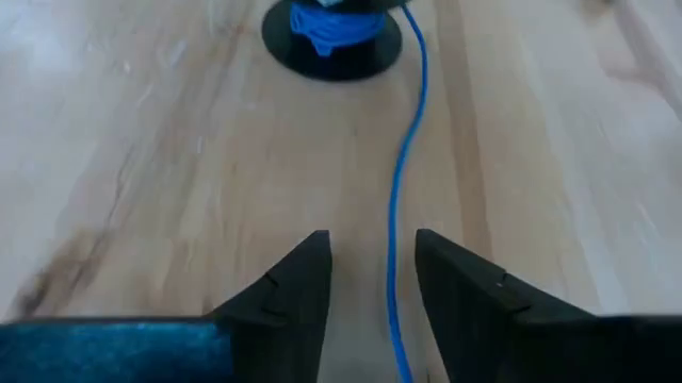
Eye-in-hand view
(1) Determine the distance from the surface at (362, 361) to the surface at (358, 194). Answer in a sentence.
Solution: The actual distance between the surface at (362, 361) and the surface at (358, 194) is close to 5 centimeters.
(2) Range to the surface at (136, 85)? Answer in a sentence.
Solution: Relative to the camera, the surface at (136, 85) sits at a depth of 13 centimeters.
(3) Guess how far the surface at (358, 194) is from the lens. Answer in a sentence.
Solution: The z-distance from the camera to the surface at (358, 194) is 12 centimeters.
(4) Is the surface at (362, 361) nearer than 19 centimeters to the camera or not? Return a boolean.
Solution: true
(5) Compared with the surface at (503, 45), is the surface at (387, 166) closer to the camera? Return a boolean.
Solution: true
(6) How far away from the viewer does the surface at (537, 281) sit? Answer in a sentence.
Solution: The distance from the camera to the surface at (537, 281) is 11 centimeters.
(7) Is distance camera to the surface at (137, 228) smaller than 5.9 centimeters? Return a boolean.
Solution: false
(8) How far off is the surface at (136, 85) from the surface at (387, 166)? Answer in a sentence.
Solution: From the surface at (387, 166) to the surface at (136, 85) it is 10 centimeters.
